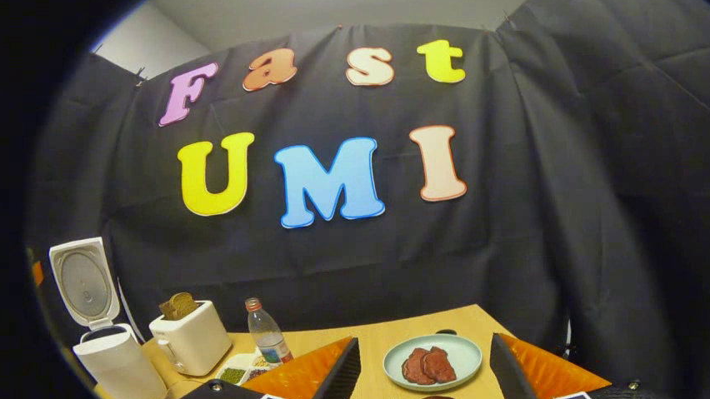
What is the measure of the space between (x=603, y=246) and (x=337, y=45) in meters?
1.333

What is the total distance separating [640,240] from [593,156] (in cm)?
33.8

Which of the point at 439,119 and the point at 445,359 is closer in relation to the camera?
the point at 445,359

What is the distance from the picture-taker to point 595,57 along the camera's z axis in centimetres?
47.3

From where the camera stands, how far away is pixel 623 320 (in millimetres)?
387

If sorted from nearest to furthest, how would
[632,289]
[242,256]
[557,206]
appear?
1. [632,289]
2. [557,206]
3. [242,256]

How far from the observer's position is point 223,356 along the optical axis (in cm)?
56.8

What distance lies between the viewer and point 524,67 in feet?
2.831

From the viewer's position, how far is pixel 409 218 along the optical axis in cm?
87.9

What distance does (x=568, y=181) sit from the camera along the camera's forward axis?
690 millimetres

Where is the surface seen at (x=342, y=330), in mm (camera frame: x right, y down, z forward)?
(-56, 428, 705)

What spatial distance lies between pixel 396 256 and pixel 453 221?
0.240m

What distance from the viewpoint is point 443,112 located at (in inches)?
37.00

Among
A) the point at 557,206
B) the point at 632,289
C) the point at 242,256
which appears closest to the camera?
the point at 632,289

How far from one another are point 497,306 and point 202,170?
1.234 metres

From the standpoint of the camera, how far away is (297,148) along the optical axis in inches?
36.87

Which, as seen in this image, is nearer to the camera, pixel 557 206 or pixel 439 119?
pixel 557 206

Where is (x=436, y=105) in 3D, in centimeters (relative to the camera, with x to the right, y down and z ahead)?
(28.9, -42.0, 94.7)

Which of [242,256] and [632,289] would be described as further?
[242,256]

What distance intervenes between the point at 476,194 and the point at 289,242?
2.212 feet

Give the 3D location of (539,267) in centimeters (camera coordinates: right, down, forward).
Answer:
(62.1, 26.0, 73.0)

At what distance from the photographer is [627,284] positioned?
41.4 cm

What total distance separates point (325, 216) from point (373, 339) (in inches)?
18.44
